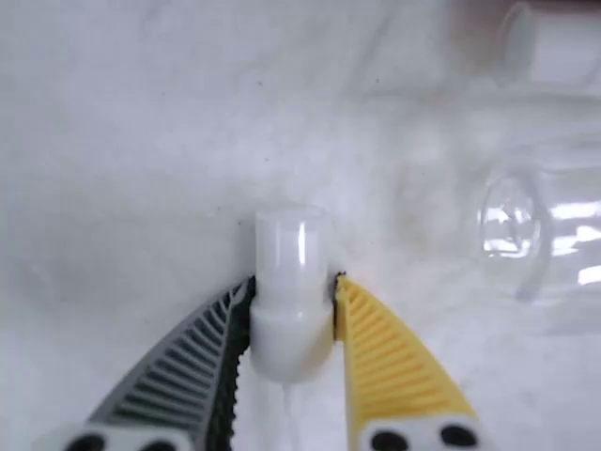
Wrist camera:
[request] I'd like to know the distance between pixel (x=179, y=228) and pixel (x=445, y=43). I need it in centimetres.
[reply] around 9.3cm
[request] I'd like to know the distance between pixel (x=289, y=152) and pixel (x=265, y=342). I need it in centimetres.
[reply] around 5.6cm
[request] I'd like to know the distance between pixel (x=103, y=76) and pixel (x=497, y=191). I need it in centimetres.
[reply] around 11.7cm
[request] Estimate how far from the lens pixel (x=289, y=152) is. I need it in centimetres.
[reply] around 12.5cm
[request] Quick one: depth of pixel (x=497, y=191)? I need it in centimetres.
[reply] around 12.4cm
[request] What is the distance between the camera and pixel (x=179, y=228)? I need it in centimetres.
[reply] around 13.2cm
[request] How far away does pixel (x=445, y=43) sit from the point where this was shot? I need it in centimetres.
[reply] around 11.3cm
